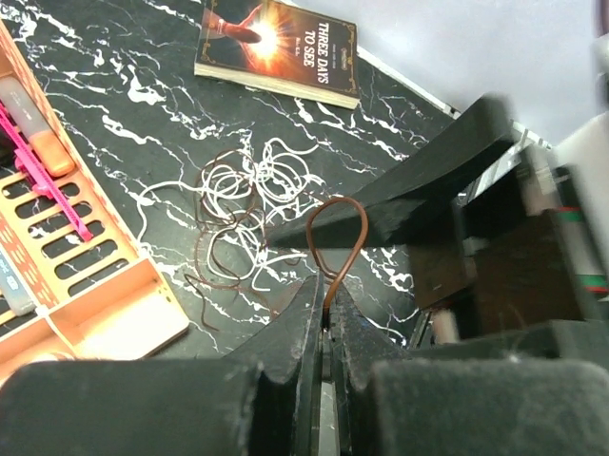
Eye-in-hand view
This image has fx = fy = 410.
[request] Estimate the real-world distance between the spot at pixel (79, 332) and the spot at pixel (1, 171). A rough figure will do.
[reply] 181 millimeters
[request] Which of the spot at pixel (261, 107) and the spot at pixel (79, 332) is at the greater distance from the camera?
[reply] the spot at pixel (261, 107)
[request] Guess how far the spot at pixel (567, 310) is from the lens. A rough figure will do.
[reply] 125 millimeters
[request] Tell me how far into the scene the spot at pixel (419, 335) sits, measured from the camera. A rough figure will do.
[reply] 478 millimeters
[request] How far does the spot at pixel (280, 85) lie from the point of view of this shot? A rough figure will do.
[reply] 522 millimeters
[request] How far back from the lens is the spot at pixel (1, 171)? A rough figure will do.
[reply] 419 millimeters
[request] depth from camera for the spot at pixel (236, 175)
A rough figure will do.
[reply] 483 millimeters
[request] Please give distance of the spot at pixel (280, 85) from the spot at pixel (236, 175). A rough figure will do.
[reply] 135 millimeters
